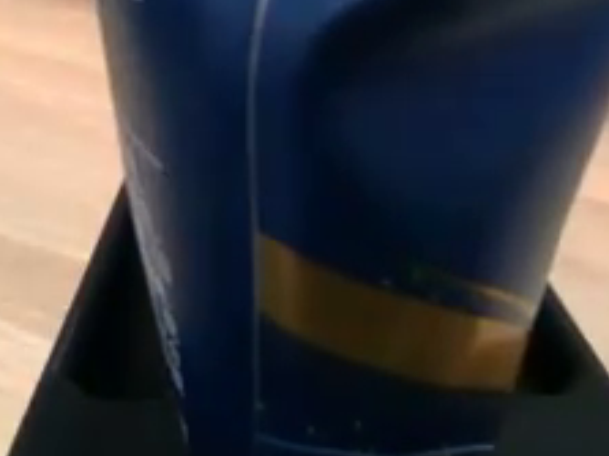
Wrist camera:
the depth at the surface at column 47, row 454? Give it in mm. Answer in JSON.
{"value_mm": 73}

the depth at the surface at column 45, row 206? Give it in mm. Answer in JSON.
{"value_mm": 324}

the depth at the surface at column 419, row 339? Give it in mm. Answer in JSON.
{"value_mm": 61}

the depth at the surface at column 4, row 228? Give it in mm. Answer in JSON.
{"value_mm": 310}

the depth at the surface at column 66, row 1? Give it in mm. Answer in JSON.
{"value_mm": 508}

